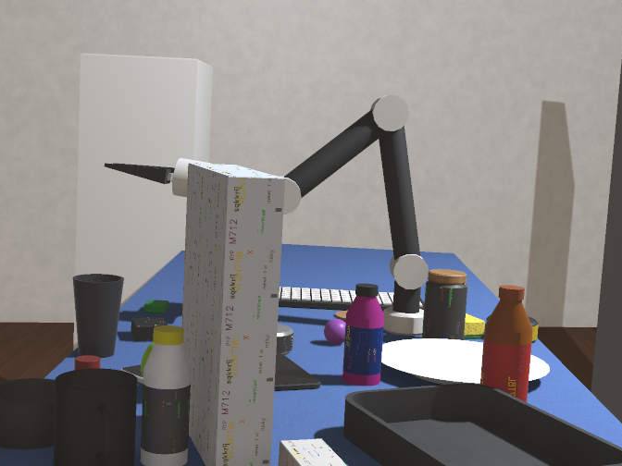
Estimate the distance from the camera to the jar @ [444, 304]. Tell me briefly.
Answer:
About 1.49 m from the camera.
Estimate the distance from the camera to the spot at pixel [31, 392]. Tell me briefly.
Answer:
About 1.03 m from the camera.
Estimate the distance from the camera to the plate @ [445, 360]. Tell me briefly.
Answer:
About 1.41 m from the camera.
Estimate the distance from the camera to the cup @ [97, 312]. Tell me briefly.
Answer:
About 1.31 m from the camera.
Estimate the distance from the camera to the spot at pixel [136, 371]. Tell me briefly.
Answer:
About 1.24 m from the camera.
